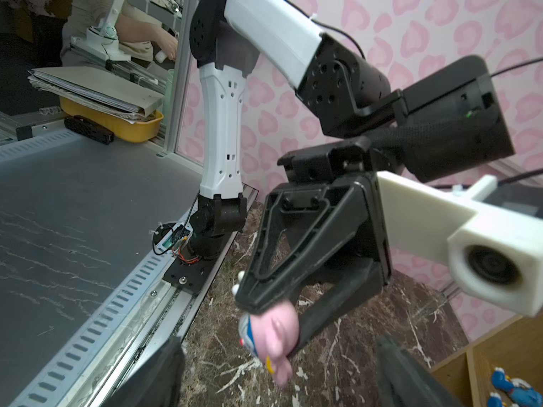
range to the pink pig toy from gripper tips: 0.008 meters
